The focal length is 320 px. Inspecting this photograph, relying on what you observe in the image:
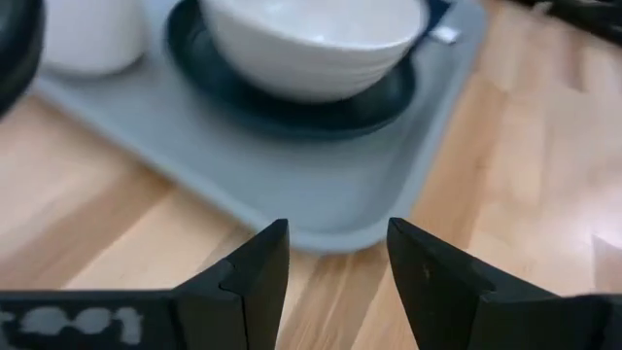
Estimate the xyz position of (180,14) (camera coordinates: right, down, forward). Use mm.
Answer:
(-103, -127, 242)

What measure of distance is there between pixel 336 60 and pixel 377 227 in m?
0.095

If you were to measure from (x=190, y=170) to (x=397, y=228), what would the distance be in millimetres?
144

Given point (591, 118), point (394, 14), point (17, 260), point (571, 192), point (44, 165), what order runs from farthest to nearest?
point (591, 118)
point (571, 192)
point (394, 14)
point (44, 165)
point (17, 260)

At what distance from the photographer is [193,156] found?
8.00 inches

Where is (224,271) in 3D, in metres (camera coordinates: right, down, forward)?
(-0.019, 0.020, 0.068)

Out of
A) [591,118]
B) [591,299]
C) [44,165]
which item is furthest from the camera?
[591,118]

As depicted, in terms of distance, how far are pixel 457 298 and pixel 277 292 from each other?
0.045m

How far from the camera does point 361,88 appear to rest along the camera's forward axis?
0.673 feet

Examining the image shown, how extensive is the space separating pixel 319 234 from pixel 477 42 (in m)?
0.303

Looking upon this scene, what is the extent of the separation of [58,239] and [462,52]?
0.379 m

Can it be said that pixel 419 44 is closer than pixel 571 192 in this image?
No

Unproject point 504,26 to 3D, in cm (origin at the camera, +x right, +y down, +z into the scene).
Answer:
(27.6, -21.8, 44.9)

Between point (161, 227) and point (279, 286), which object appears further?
point (161, 227)

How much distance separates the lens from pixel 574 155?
30.2 cm

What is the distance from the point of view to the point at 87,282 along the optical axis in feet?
0.493

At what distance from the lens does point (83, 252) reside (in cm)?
15.7

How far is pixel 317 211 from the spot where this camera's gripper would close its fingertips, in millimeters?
90

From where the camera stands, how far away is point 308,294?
0.170 metres

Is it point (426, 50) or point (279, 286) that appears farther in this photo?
point (426, 50)

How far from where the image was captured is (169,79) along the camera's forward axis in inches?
9.36

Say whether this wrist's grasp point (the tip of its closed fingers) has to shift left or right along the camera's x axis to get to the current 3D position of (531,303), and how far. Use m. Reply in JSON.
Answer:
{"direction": "right", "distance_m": 0.023}

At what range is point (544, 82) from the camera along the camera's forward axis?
0.377 meters

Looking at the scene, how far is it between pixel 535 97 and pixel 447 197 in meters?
0.218

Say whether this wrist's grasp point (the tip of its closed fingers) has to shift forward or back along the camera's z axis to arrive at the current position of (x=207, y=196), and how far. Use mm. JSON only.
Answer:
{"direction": "forward", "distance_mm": 63}

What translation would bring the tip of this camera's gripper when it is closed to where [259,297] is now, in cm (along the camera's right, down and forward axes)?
(-2.1, 0.6, -4.3)

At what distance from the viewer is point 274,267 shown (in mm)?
80
